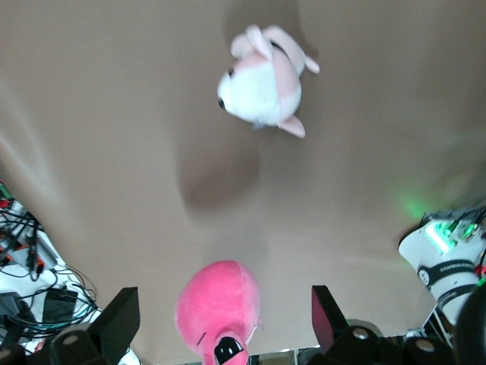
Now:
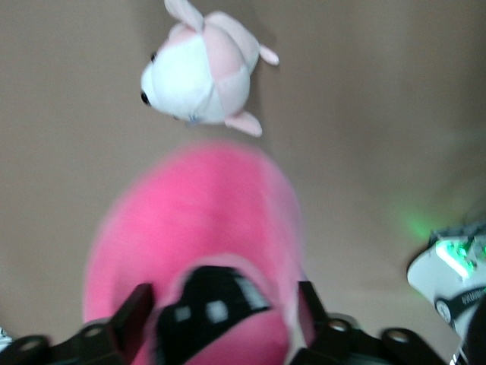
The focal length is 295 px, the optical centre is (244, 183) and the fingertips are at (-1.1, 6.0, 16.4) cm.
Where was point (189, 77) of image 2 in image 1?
[260, 94]
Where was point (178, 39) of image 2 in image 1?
[251, 62]
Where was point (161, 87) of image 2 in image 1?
[237, 100]
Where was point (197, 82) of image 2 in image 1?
[266, 99]
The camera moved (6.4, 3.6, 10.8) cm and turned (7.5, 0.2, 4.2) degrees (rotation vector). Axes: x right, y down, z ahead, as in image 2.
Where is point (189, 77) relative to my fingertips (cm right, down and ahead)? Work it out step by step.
In image 1: (260, 94)
Lens distortion: small
Corrected for the turn = (260, 94) rotated by (-7.5, -0.2, -4.2) degrees = (254, 134)
Shift in x = 254 - 189 = 65 px
Pixels from centre = 254 - 244 = 10 px
Depth = (focal length * move right - pixels from centre * move ahead) / shift = (295 * 6.4 - 10 * 10.8) / 65 = (1888 - 108) / 65 = 1780 / 65 = 27.4 cm
Right of the camera ~ -5.2 cm
Down from the camera ~ -10.0 cm
From the fingertips = (right, down, depth) - fingertips = (-5.2, -10.0, 27.4) - (-1.1, 6.0, 16.4) = (-4.1, -16.0, 11.0) cm
Would closing now pinch that exact spot? no
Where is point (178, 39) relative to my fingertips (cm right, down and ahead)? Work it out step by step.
In image 1: (251, 62)
Lens distortion: small
Corrected for the turn = (251, 62) rotated by (-7.5, -0.2, -4.2) degrees = (243, 105)
Shift in y = 105 - 39 = 66 px
Pixels from centre = 105 - 183 = -78 px
Depth = (focal length * move down - pixels from centre * move ahead) / shift = (295 * 3.6 - (-78) * 10.8) / 66 = (1062 - (-842.4)) / 66 = 1904.4 / 66 = 28.9 cm
Right of the camera ~ -6.6 cm
Down from the camera ~ -14.2 cm
From the fingertips = (right, down, depth) - fingertips = (-6.6, -14.2, 28.9) - (-1.1, 6.0, 16.4) = (-5.5, -20.2, 12.5) cm
Would closing now pinch that exact spot? no
